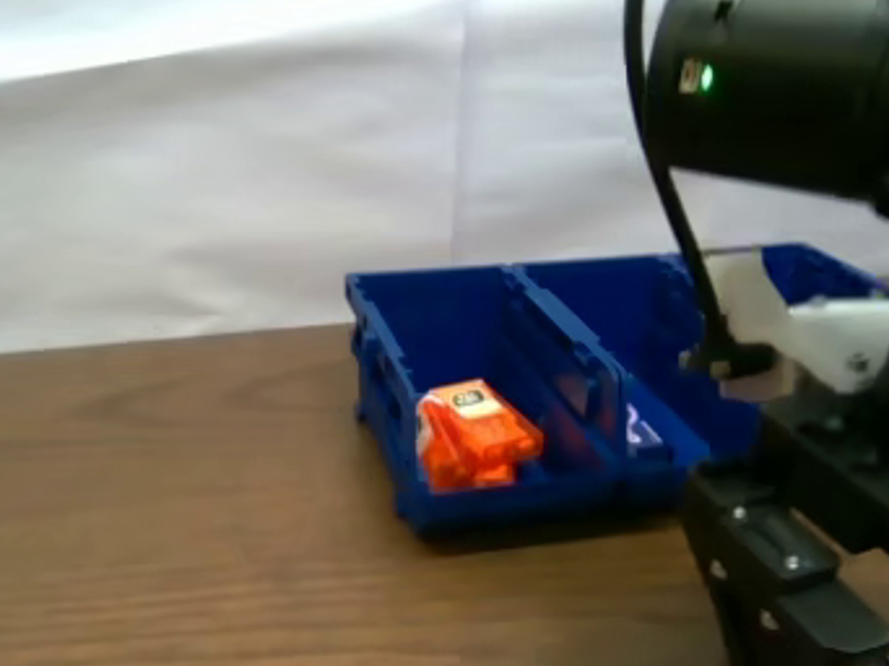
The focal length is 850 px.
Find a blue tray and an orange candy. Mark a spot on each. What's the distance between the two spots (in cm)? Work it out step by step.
Blue tray: pixel (570, 331), depth ≈ 41.0 cm
Orange candy: pixel (476, 438), depth ≈ 40.8 cm
Difference in the image plane ≈ 6.9 cm
Depth difference = 41.0 − 40.8 = 0.2 cm
Total distance = √(difference in the image plane² + depth difference²) = √(6.9² + 0.2²) = 6.9 cm
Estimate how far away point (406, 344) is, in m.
0.505
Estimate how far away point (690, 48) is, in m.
0.196
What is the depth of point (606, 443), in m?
0.392
